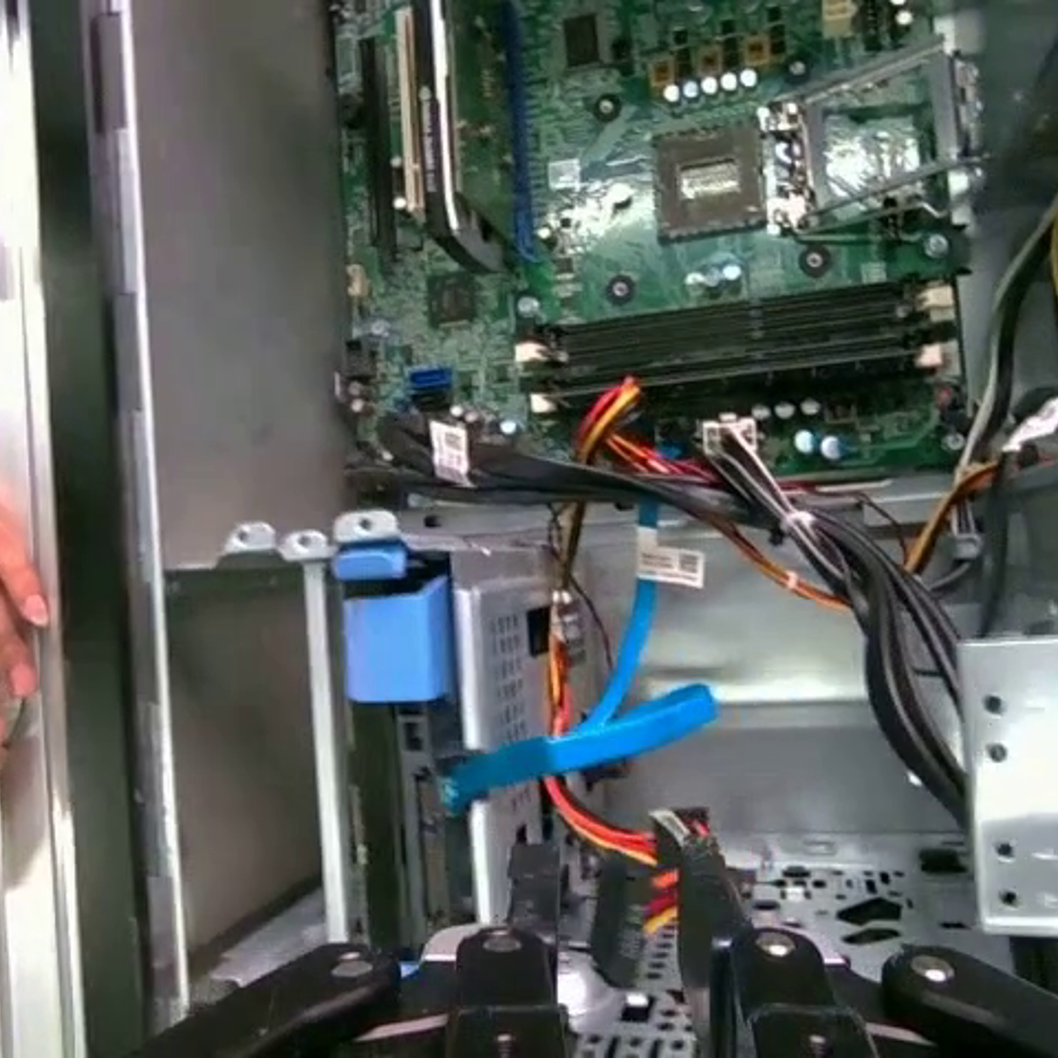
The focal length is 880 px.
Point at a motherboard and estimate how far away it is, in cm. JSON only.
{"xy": [688, 197], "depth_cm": 34.1}
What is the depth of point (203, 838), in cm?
26.2
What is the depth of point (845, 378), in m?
0.322
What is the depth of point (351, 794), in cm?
22.8
